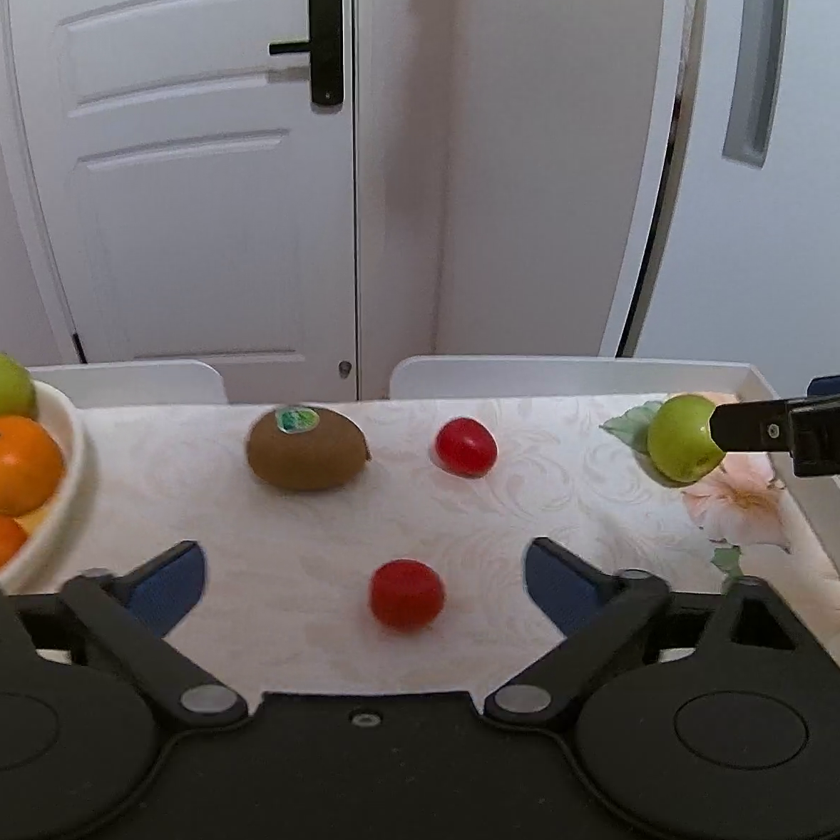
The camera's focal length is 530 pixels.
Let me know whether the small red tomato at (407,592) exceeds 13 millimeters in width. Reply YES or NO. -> YES.
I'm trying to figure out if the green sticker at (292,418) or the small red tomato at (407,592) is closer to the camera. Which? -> The small red tomato.
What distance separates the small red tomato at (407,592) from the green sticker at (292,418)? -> 11 centimeters.
